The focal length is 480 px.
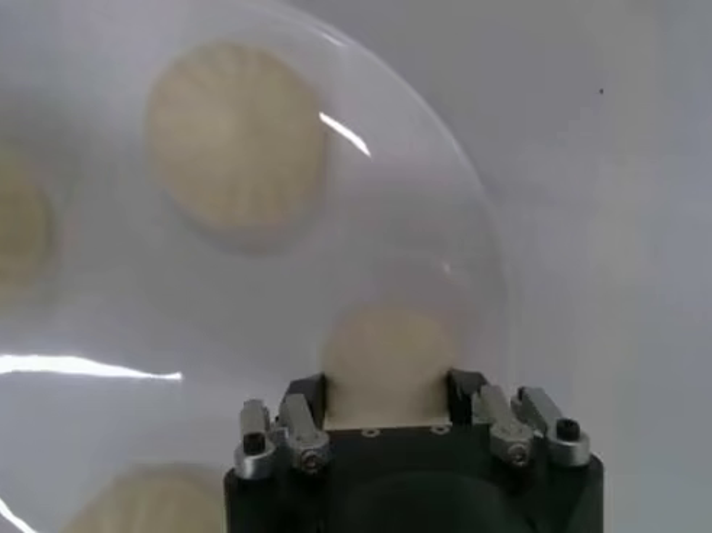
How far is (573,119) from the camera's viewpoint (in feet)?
0.950

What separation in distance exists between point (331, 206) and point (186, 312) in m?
0.087

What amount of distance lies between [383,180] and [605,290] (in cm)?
15.6

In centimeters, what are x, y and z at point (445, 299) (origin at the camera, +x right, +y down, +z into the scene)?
(4.8, 1.7, 25.3)

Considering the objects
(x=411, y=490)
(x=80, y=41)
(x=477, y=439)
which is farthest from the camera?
(x=80, y=41)

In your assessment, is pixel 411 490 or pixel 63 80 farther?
pixel 63 80

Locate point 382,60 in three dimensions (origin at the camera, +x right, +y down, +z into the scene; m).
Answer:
(0.014, -0.113, 0.262)

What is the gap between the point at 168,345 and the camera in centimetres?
22.3

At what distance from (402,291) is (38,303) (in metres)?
0.167

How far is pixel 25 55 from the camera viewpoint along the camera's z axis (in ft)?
0.662

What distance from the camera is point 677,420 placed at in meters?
0.295

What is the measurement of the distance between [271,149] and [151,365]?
0.378ft

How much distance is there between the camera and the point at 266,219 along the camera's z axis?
23.1 centimetres

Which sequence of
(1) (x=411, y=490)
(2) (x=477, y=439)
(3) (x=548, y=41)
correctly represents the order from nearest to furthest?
(1) (x=411, y=490), (2) (x=477, y=439), (3) (x=548, y=41)

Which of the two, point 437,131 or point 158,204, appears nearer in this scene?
point 158,204

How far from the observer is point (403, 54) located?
0.266 meters

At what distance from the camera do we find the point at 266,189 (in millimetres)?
229

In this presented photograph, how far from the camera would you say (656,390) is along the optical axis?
0.959 ft

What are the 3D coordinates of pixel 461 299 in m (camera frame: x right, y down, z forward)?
(0.057, 0.017, 0.254)

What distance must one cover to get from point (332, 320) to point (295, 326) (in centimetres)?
1.9

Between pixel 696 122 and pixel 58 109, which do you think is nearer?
pixel 58 109

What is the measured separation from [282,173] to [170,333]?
92 mm

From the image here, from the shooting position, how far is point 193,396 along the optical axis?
0.224 m
